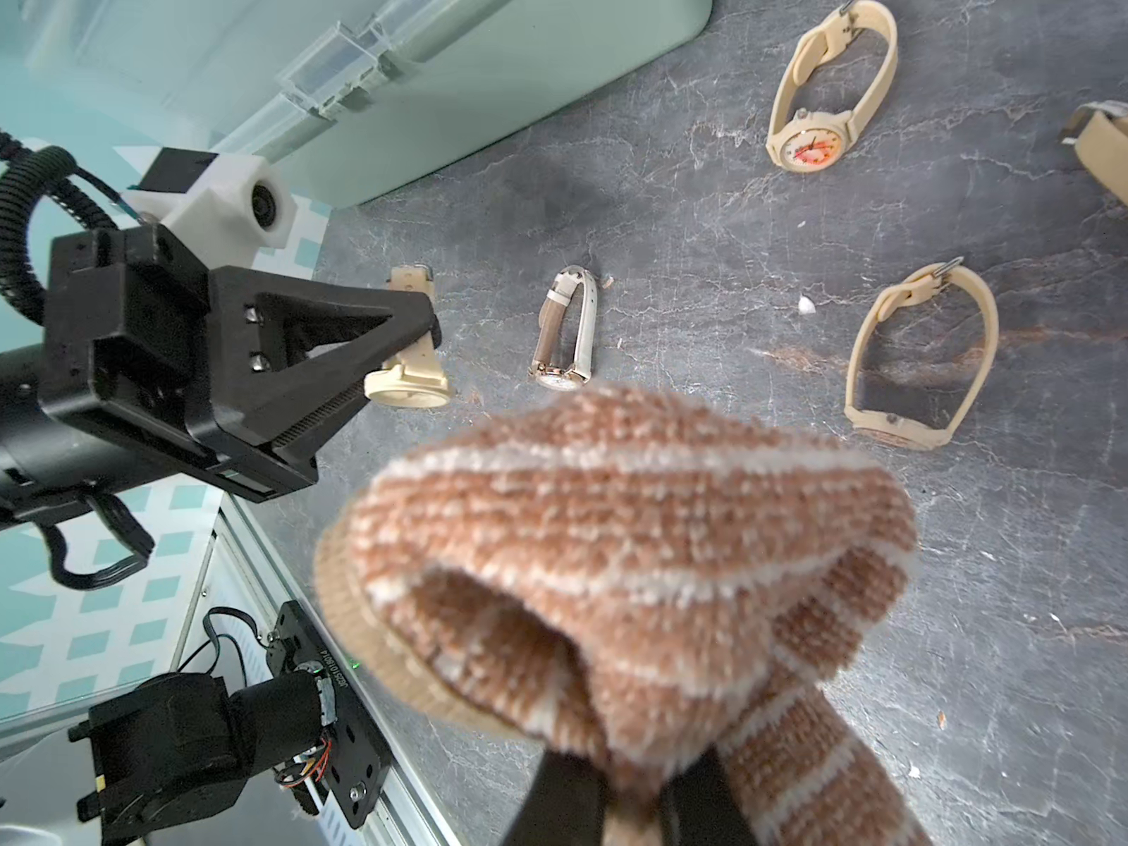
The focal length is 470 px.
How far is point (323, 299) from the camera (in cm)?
20.5
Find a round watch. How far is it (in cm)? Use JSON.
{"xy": [809, 142], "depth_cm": 28.3}
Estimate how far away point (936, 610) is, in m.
0.226
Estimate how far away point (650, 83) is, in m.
0.362
